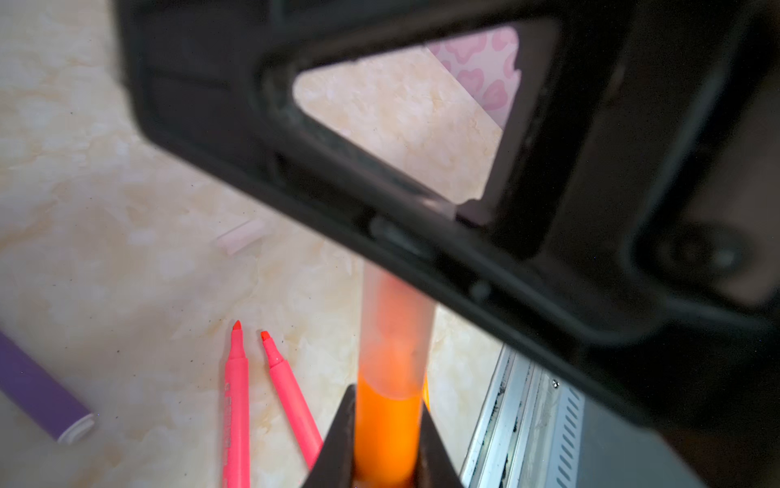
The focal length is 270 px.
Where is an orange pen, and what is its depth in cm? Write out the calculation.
Position in the image: (386, 448)
Endpoints: (358, 374), (423, 378)
Apparent size = sqrt((423 - 358)**2 + (378 - 374)**2) = 65 px
Real size ~ 1.6 cm
Depth = focal length * real size / apparent size = 270 * 1.6 / 65 = 6.6 cm
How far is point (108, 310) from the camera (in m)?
0.18
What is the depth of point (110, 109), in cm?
23.7
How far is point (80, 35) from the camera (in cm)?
25.2
